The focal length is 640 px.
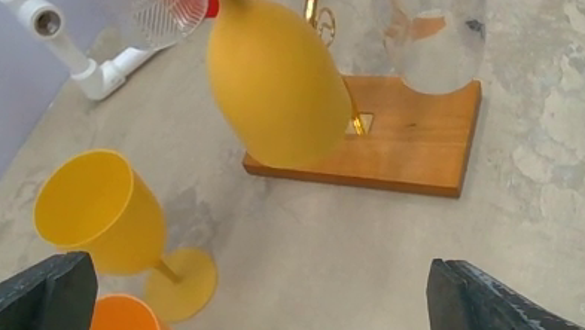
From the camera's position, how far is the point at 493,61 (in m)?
0.63

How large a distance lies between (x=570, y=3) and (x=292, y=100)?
15.81 inches

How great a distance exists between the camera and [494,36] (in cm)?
65.1

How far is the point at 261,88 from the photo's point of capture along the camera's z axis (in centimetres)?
38.0

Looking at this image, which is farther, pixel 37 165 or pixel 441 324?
pixel 37 165

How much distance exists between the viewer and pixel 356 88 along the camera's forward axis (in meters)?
0.64

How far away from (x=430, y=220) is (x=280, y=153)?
7.62 inches

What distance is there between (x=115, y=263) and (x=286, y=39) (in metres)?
0.22

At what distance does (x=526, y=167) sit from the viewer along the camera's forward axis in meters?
0.56

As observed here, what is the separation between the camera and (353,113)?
621mm

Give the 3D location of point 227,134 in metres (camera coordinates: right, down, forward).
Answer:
(-0.070, -0.033, 0.687)

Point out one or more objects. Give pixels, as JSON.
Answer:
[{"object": "yellow glass", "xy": [98, 213]}]

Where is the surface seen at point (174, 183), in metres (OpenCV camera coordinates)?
(-0.123, 0.019, 0.670)

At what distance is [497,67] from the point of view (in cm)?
62.7

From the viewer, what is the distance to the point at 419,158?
573 millimetres

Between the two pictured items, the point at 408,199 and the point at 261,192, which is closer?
the point at 408,199

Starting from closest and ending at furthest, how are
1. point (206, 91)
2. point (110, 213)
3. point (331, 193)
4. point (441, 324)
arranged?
1. point (441, 324)
2. point (110, 213)
3. point (331, 193)
4. point (206, 91)

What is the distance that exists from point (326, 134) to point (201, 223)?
9.84 inches
